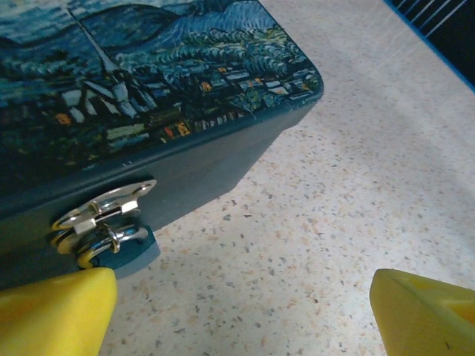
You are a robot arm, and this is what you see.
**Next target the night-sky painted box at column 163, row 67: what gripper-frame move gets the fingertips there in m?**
Left by 0.021 m, up by 0.064 m, forward by 0.012 m.

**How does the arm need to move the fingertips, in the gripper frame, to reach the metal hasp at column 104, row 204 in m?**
Left by 0.030 m, up by 0.039 m, back by 0.014 m.

